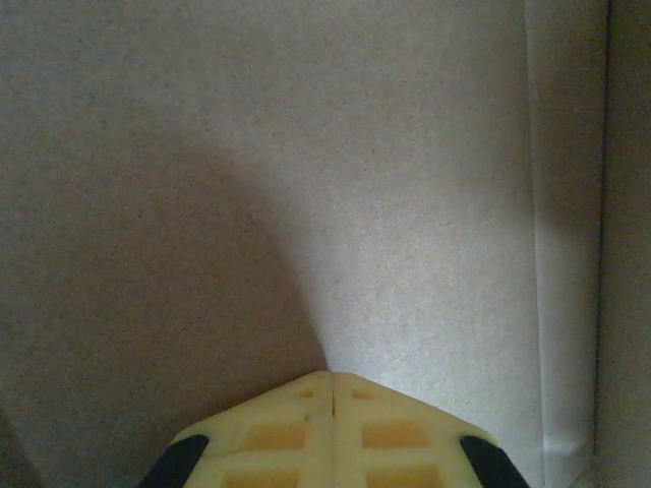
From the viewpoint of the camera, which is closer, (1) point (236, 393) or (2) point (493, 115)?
(1) point (236, 393)

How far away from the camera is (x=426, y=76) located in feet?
0.341

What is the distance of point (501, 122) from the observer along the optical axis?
126 mm

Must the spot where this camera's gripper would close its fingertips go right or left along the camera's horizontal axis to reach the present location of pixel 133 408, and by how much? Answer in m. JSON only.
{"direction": "left", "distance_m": 0.035}

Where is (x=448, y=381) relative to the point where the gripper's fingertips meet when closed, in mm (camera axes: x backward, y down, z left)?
(-32, 8, -38)

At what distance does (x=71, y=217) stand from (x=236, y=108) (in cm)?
3.3

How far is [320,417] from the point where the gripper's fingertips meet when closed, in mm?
24

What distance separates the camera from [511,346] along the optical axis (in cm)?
14.7

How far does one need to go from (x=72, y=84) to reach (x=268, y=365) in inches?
2.38

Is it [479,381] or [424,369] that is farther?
[479,381]

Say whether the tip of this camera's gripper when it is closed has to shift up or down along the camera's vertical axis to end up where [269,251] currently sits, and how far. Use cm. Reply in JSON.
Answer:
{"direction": "up", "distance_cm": 3.3}

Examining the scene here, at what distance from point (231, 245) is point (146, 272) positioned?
16 mm

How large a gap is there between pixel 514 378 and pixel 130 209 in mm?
147

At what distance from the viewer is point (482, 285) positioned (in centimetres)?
13.1

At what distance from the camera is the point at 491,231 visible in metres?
0.130

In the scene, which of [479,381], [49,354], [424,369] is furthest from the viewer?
[479,381]

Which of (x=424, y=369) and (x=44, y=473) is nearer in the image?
(x=44, y=473)

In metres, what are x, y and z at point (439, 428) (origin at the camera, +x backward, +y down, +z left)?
(-0.067, 0.030, -0.019)

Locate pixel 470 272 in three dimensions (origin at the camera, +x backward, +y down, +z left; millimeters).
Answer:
(-126, 8, -46)

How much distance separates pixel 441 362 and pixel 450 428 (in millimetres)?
58

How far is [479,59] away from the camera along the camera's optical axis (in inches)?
4.53

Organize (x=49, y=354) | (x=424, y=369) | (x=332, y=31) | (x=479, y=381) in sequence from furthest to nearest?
(x=479, y=381)
(x=424, y=369)
(x=332, y=31)
(x=49, y=354)

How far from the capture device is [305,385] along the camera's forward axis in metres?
0.083

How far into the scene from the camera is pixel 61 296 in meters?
0.061

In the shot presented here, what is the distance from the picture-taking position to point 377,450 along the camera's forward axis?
61mm

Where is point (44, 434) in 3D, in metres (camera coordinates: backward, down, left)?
(-0.062, 0.029, 0.044)

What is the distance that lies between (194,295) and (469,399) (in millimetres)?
105
